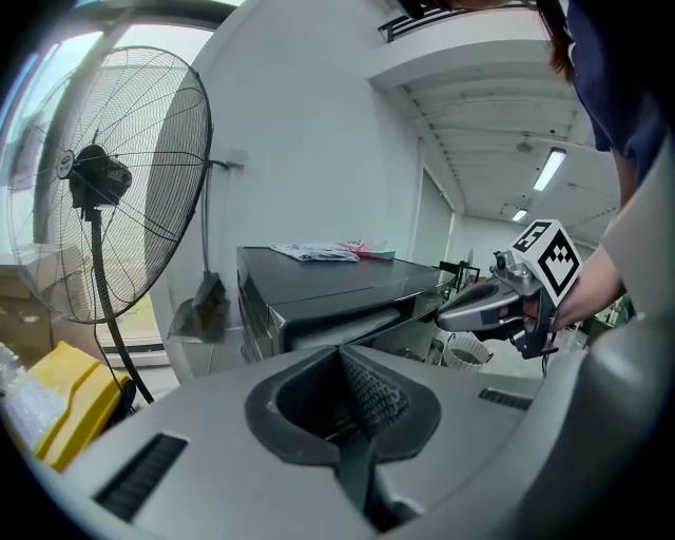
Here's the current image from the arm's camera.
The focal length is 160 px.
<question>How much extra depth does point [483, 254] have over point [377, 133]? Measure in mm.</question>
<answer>2233 mm.</answer>
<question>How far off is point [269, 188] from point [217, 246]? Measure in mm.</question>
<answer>387 mm.</answer>
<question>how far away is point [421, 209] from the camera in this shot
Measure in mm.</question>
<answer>2291 mm.</answer>
